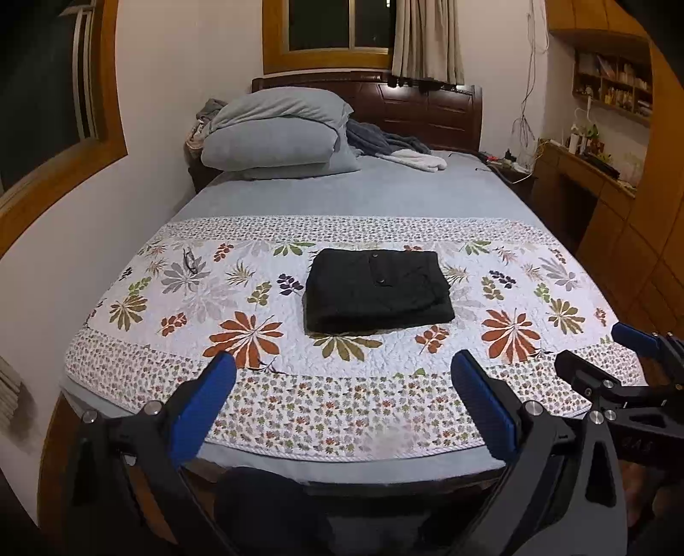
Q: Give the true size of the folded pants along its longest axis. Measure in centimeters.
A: 32.8 cm
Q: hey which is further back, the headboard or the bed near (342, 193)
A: the headboard
